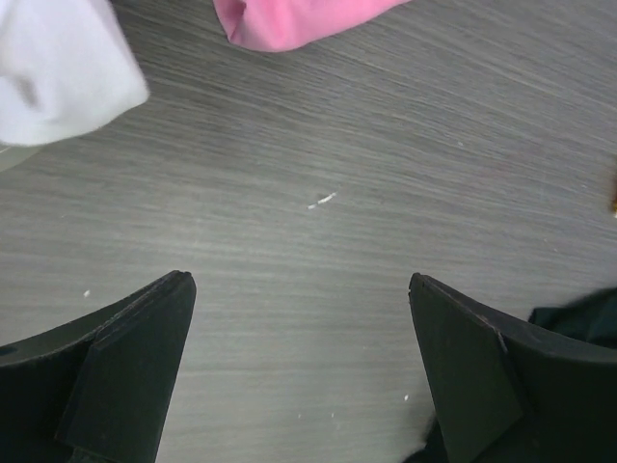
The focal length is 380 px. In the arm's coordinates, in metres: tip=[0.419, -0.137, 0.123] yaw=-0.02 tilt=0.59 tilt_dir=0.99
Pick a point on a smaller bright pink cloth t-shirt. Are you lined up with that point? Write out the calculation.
Smaller bright pink cloth t-shirt: pixel (255, 24)
Going straight down, the gripper lands at: (245, 202)
Error right in the image ≈ 0.003 m
Error up in the image ≈ 0.097 m
Image right, in the arm's axes = (cos(yaw), sin(yaw)) = (cos(-0.02), sin(-0.02)) = (1.000, -0.020)
Image up, in the arm's axes = (-sin(yaw), cos(yaw)) = (0.020, 1.000)
Move = error right × image right + error up × image up = 0.003 × (1.000, -0.020) + 0.097 × (0.020, 1.000) = (0.005, 0.097) m
New position = tip + move = (0.419, -0.137) + (0.005, 0.097) = (0.424, -0.040) m
Length of the move = √(0.005² + 0.097²) = 0.097 m
Lined up (within 0.02 m)? 0.097 ≥ 0.02, so no
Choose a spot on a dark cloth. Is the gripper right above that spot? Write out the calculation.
Dark cloth: pixel (588, 320)
Going straight down, the gripper lands at: (245, 202)
Error right in the image ≈ 0.361 m
Error up in the image ≈ -0.166 m
Image right, in the arm's axes = (cos(yaw), sin(yaw)) = (cos(-0.02), sin(-0.02)) = (1.000, -0.020)
Image up, in the arm's axes = (-sin(yaw), cos(yaw)) = (0.020, 1.000)
Move = error right × image right + error up × image up = 0.361 × (1.000, -0.020) + (-0.166) × (0.020, 1.000) = (0.358, -0.173) m
New position = tip + move = (0.419, -0.137) + (0.358, -0.173) = (0.777, -0.310) m
Length of the move = √(0.358² + (-0.173)²) = 0.398 m
Lined up (within 0.02 m)? 0.398 ≥ 0.02, so no
